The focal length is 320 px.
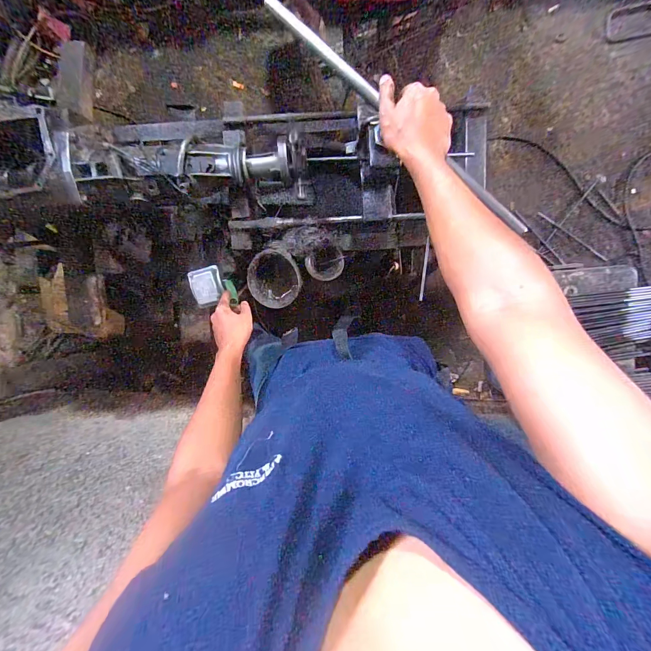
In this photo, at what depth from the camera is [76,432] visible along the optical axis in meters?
1.09

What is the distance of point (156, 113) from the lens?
4.310 feet

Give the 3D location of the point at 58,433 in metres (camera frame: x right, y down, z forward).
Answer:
(-0.886, 0.352, 1.068)

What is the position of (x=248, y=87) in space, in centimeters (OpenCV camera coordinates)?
(-31.7, -98.3, 126.6)

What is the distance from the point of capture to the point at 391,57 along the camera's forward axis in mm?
1047

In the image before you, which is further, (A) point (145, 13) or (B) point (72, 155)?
(A) point (145, 13)

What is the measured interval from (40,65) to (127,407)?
1410 millimetres

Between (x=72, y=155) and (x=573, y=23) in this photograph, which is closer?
(x=72, y=155)

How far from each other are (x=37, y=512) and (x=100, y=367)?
67.4 cm

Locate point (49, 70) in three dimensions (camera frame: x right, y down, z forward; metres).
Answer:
(-1.110, -1.030, 1.233)

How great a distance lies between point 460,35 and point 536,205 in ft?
2.38

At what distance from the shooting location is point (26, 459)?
0.92 metres

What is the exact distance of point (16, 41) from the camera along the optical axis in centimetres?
118.9

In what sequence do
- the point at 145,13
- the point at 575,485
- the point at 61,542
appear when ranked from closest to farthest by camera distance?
the point at 575,485
the point at 61,542
the point at 145,13

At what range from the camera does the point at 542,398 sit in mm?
235

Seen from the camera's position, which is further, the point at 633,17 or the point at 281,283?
the point at 633,17

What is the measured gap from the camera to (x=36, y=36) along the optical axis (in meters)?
1.20

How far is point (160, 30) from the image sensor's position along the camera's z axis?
120.6cm

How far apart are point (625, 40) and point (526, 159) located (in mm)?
624

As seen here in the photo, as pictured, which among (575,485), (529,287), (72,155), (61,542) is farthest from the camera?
(61,542)

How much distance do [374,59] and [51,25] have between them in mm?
1292

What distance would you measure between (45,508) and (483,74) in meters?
1.93

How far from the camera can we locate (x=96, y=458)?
0.96m
